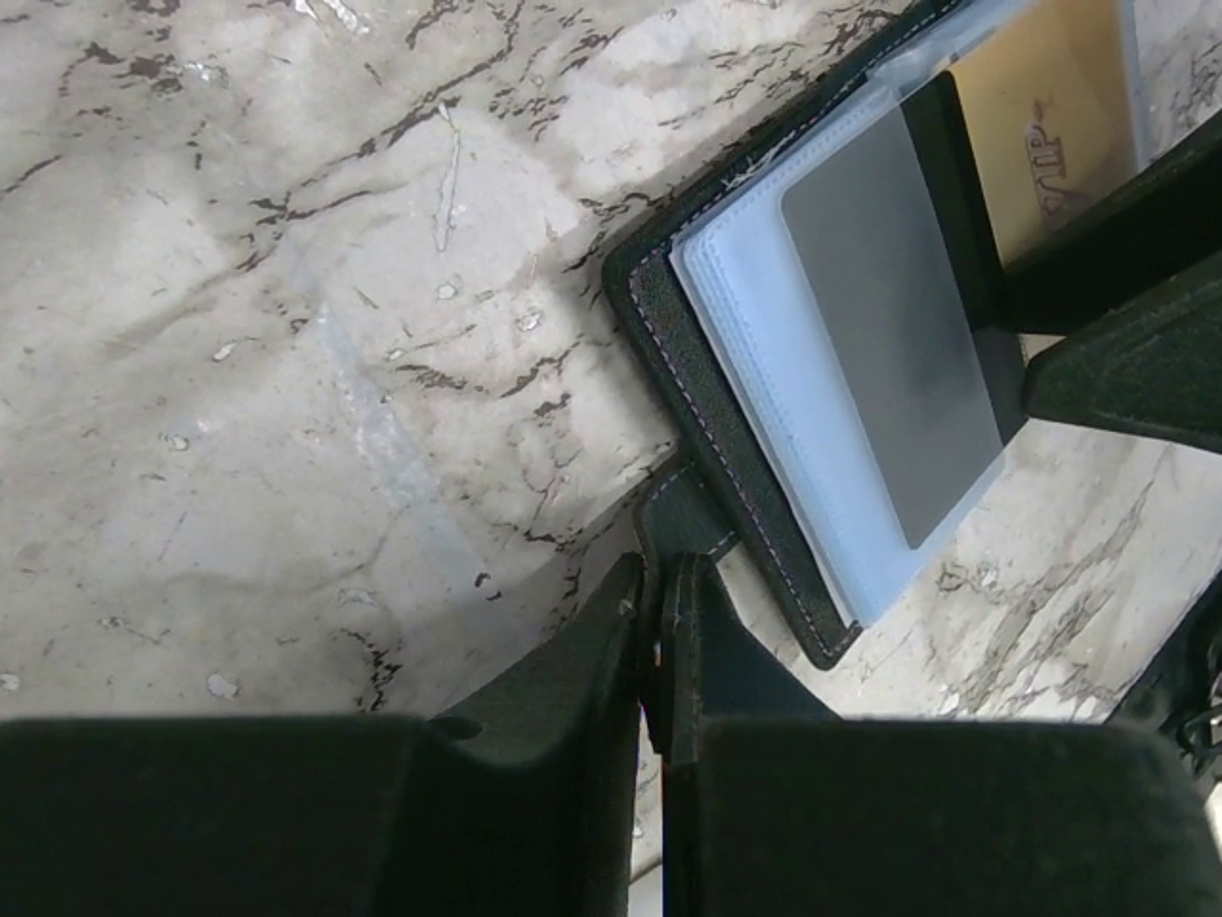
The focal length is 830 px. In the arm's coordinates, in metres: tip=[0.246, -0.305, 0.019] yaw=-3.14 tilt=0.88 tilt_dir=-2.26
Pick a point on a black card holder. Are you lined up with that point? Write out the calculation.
Black card holder: pixel (644, 291)
Going straight down, the gripper lands at: (634, 559)
Offset right in the image ≈ -0.004 m
Offset up in the image ≈ 0.049 m
Image right, in the arm's axes = (cos(yaw), sin(yaw)) = (cos(-3.14), sin(-3.14)) = (-1.000, -0.002)
Image up, in the arm's axes = (-sin(yaw), cos(yaw)) = (0.002, -1.000)
Move = offset right * image right + offset up * image up = -0.004 * (-1.000, -0.002) + 0.049 * (0.002, -1.000) = (0.004, -0.049) m
Target = tip + move = (0.246, -0.305) + (0.004, -0.049) = (0.250, -0.354) m
Length of the move = sqrt(0.004^2 + (-0.049)^2) = 0.049 m
Lined up (within 0.02 m)? 0.049 >= 0.02, so no
